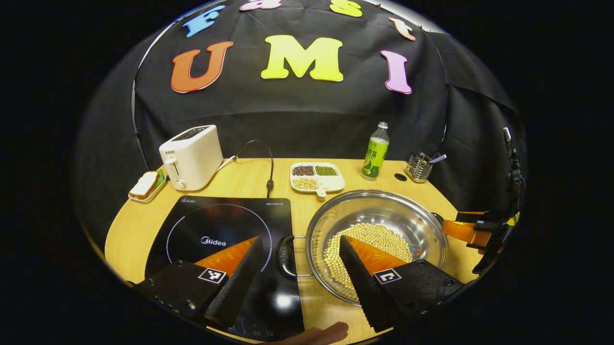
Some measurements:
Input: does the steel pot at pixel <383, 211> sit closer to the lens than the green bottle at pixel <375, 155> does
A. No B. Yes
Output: B
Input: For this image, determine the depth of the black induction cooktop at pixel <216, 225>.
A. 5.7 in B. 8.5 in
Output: B
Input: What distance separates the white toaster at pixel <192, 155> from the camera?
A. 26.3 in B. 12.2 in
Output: B
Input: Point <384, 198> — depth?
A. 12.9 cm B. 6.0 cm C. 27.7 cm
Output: C
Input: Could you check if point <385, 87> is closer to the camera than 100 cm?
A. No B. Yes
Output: B
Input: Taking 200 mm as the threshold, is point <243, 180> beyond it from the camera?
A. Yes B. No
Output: A
